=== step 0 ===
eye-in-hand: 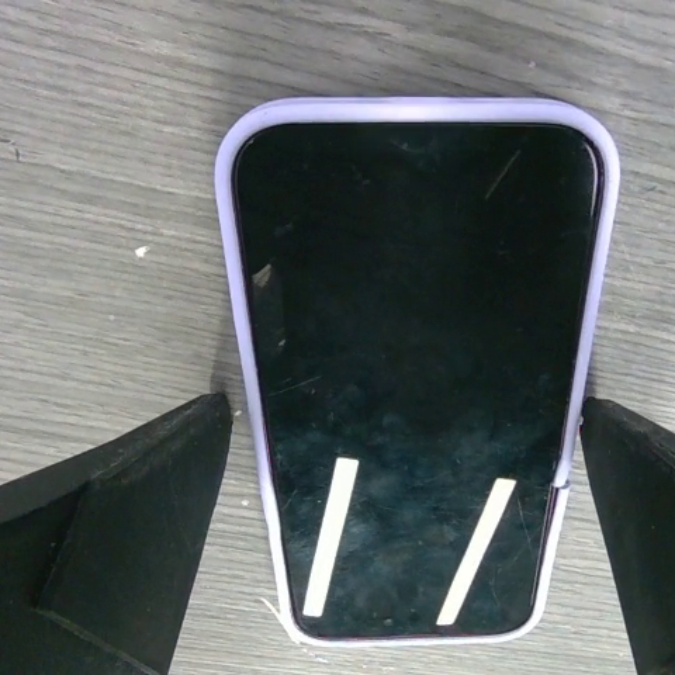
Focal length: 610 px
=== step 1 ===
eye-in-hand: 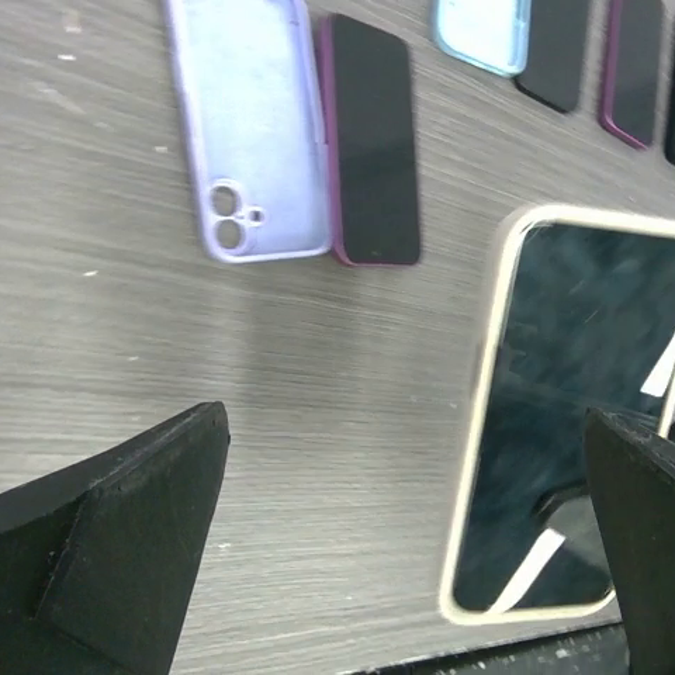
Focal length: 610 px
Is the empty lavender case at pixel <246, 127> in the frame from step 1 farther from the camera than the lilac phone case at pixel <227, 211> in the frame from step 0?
yes
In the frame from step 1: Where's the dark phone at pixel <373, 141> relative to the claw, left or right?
left
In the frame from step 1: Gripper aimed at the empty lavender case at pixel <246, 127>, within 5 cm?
no
